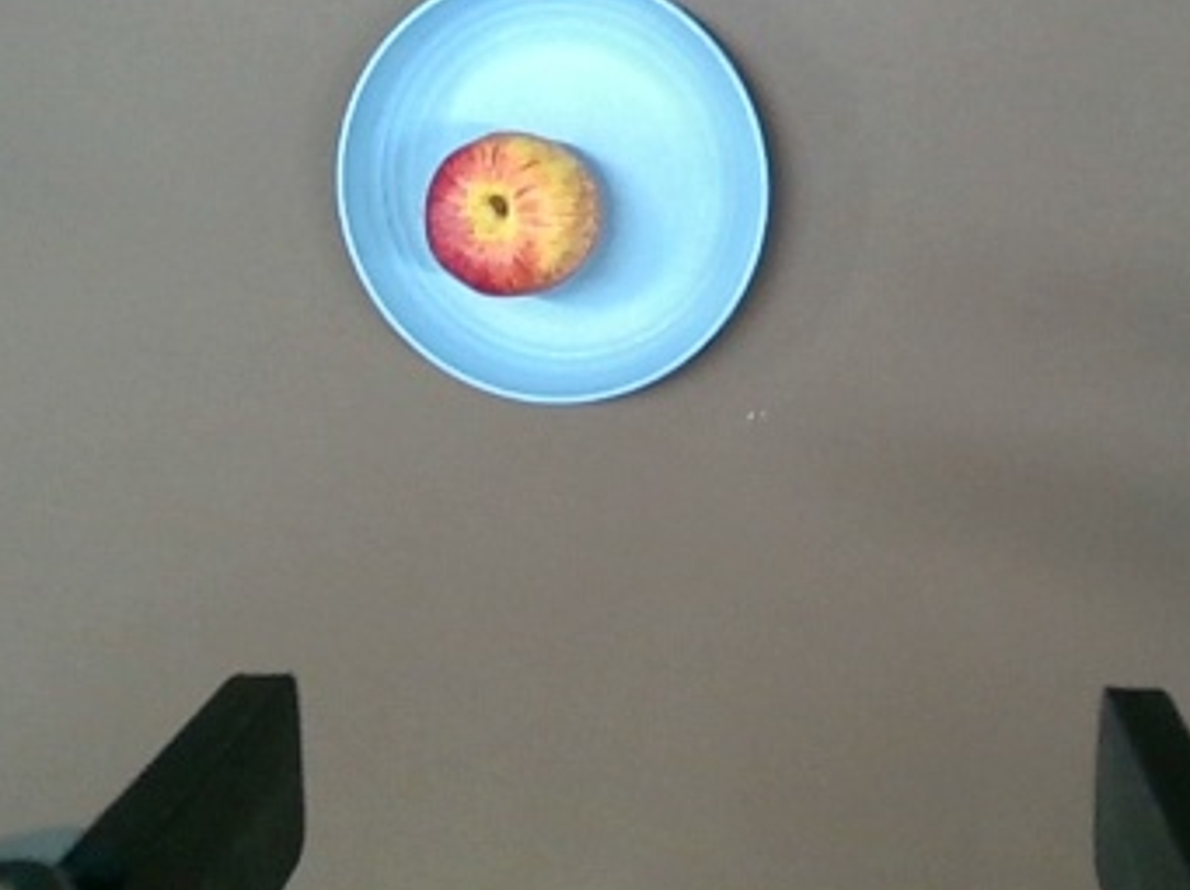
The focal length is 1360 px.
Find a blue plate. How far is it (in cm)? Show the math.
Location: (560, 50)
Opposite edges: (340, 184), (769, 184)
Span in the image = 769 - 340 = 429 px
True span ≈ 19.8 cm
Depth = focal length × true span / span in the image = 1360 × 19.8 / 429 = 62.8 cm
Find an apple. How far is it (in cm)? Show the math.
Location: (514, 207)
Opposite edges: (427, 214), (598, 214)
Span in the image = 598 - 427 = 171 px
True span ≈ 7.2 cm
Depth = focal length × true span / span in the image = 1360 × 7.2 / 171 = 57.3 cm
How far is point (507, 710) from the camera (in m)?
0.67
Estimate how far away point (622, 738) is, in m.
0.67
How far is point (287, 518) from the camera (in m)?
0.67
